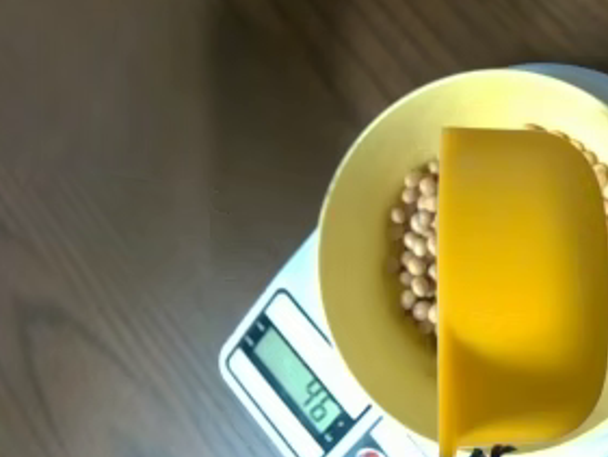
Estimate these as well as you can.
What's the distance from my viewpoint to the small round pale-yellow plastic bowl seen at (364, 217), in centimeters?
The small round pale-yellow plastic bowl seen at (364, 217) sits about 24.8cm away.
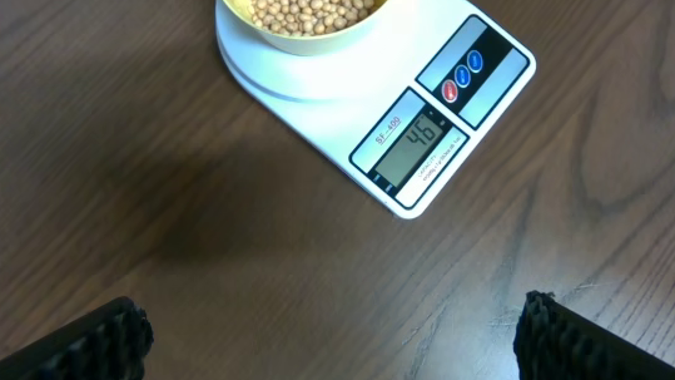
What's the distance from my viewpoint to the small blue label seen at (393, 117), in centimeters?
The small blue label seen at (393, 117) sits about 27.7cm away.
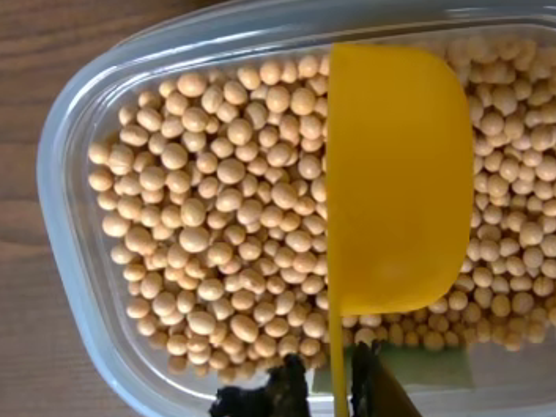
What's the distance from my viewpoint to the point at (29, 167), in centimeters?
The point at (29, 167) sits about 22.1cm away.
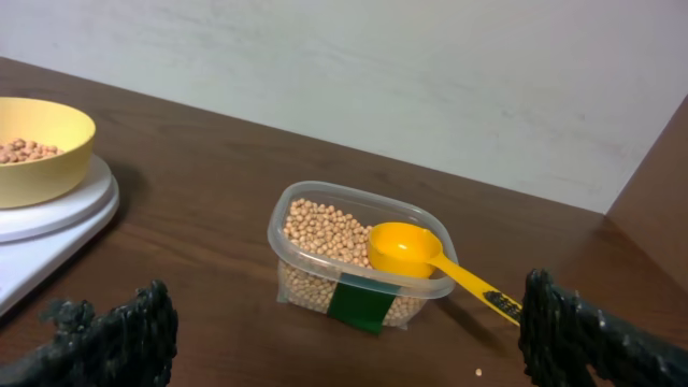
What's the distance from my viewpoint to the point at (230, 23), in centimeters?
The point at (230, 23) sits about 52.8cm away.
